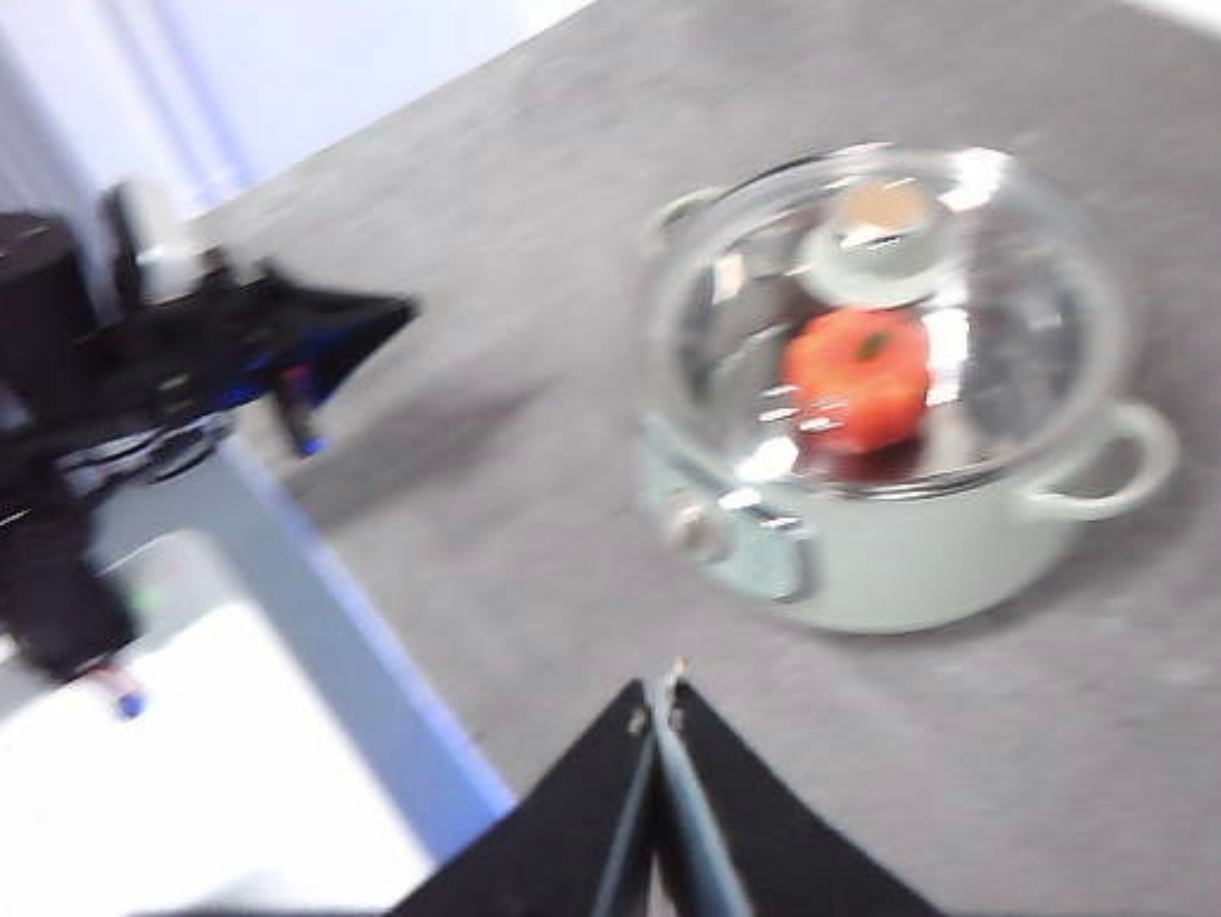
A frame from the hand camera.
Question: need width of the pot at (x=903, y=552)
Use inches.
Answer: 9.7 inches.

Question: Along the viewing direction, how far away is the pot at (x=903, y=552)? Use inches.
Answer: 19.2 inches.

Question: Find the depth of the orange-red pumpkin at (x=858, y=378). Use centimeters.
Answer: 55.1 centimeters.

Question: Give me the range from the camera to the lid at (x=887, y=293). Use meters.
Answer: 0.495 meters.

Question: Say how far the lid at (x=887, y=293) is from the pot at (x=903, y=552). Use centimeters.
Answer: 12.0 centimeters.

